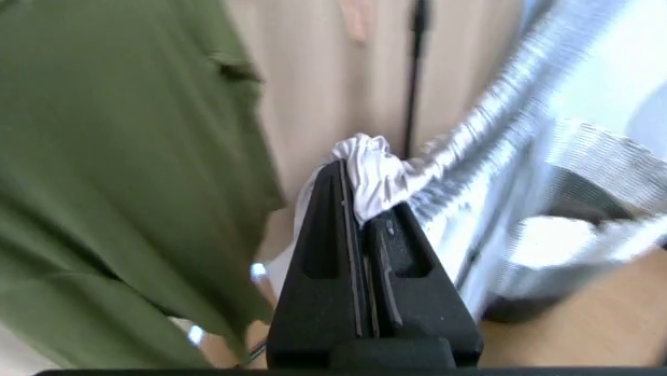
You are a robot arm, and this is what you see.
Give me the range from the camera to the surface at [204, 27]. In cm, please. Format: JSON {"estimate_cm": 39.7}
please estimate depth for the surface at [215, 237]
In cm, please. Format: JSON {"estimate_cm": 44.5}
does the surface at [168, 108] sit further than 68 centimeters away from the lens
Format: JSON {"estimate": false}
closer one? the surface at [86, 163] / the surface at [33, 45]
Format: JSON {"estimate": "surface at [33, 45]"}
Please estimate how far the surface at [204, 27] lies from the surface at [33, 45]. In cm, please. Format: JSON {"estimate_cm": 21.4}
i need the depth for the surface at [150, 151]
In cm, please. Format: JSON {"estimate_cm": 32.3}
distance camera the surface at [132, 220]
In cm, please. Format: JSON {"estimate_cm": 30.6}
